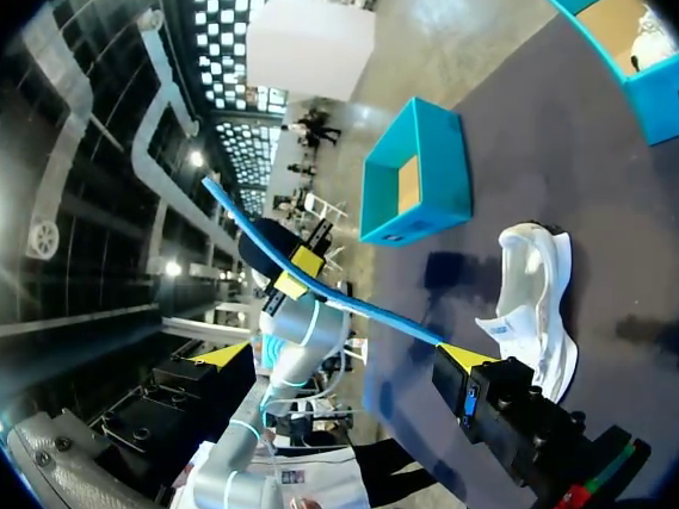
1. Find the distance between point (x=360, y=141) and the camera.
4.26 m
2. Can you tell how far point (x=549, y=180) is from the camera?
0.29 m
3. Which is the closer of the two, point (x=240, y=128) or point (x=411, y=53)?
Point (x=411, y=53)
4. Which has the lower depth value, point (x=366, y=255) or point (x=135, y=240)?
Point (x=366, y=255)
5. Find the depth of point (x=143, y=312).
4.74 m
